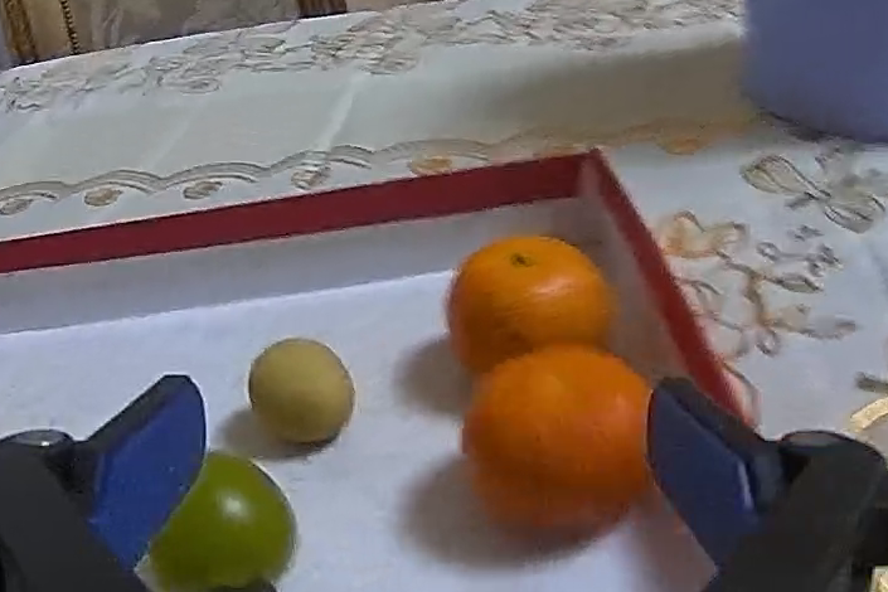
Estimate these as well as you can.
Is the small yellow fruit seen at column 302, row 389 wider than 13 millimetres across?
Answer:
yes
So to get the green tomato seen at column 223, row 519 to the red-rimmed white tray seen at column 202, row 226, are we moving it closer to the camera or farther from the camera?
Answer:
farther
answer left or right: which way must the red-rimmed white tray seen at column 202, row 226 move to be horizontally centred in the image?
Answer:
right
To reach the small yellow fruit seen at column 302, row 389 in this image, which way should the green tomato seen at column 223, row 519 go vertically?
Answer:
up
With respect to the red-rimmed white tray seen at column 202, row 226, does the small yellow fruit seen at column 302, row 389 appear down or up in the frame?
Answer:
down
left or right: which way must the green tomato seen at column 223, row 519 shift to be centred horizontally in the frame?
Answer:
right
